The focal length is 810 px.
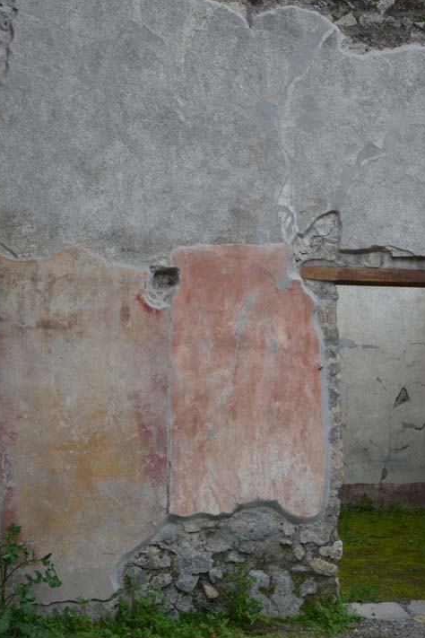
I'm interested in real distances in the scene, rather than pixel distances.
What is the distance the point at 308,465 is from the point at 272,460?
0.21 m

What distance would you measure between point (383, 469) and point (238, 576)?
4409mm

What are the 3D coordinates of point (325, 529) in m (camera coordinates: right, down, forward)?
(0.61, 1.13, 4.35)

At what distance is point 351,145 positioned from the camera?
4448 mm

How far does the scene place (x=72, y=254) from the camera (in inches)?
165

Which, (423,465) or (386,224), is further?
(423,465)

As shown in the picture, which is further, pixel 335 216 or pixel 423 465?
pixel 423 465

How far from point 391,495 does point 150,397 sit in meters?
4.80

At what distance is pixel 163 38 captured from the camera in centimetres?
430

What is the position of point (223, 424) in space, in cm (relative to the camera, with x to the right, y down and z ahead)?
(6, 56, 428)

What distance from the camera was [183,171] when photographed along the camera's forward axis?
4298 mm

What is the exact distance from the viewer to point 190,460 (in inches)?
167

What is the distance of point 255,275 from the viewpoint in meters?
4.32

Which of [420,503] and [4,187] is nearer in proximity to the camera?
[4,187]

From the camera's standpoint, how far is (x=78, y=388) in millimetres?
4175

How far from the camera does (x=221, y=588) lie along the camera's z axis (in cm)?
424

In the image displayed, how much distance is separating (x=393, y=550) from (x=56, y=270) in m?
3.84

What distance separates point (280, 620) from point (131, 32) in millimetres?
3169

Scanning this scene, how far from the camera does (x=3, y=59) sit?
416 centimetres

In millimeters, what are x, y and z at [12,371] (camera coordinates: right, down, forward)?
(-1019, 265, 4134)

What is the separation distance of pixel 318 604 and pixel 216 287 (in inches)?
69.6
